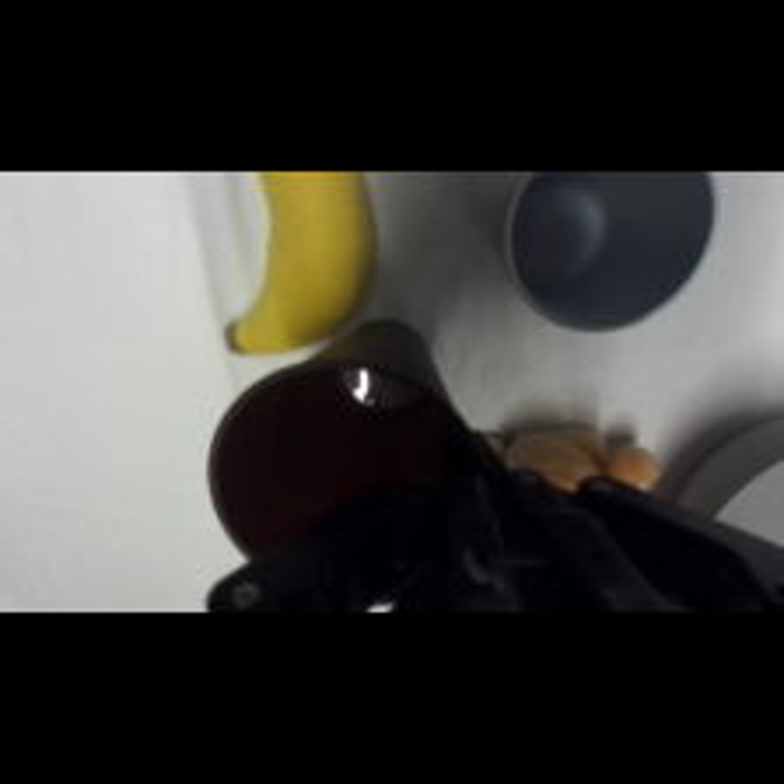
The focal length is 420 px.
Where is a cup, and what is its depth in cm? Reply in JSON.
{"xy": [593, 250], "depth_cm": 22.8}
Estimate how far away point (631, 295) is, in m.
0.18
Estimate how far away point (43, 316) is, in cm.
27.8
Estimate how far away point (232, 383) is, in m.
0.28
